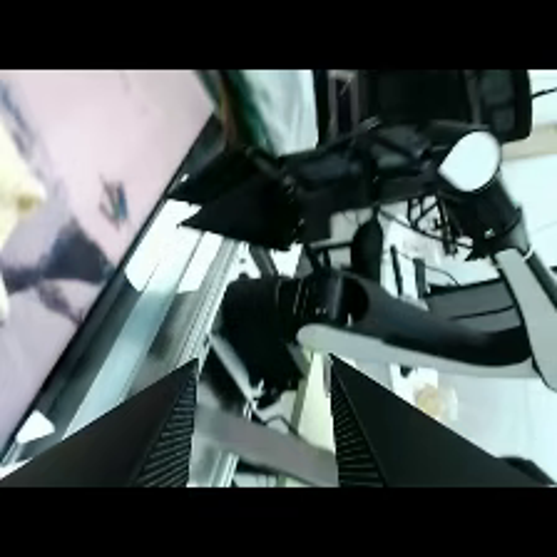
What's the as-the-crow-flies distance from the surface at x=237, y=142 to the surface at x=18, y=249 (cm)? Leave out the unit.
40.3

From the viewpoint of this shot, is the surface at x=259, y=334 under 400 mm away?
no

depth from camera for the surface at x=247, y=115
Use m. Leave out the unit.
0.776

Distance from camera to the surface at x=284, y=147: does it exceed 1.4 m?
no

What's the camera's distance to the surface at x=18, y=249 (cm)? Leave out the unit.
47.7

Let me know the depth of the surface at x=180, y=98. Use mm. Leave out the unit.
731

